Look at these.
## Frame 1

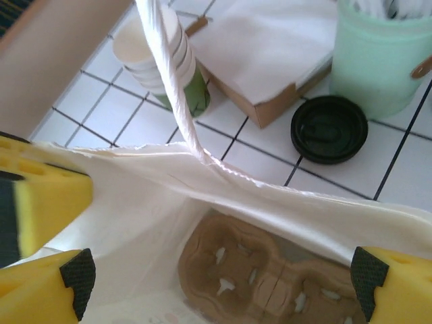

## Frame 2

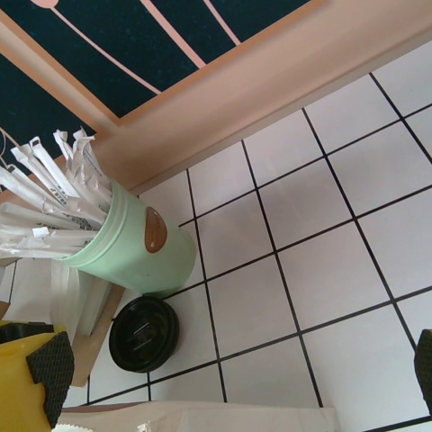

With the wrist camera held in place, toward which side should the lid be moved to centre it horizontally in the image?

right

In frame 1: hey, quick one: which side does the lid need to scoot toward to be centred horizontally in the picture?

left

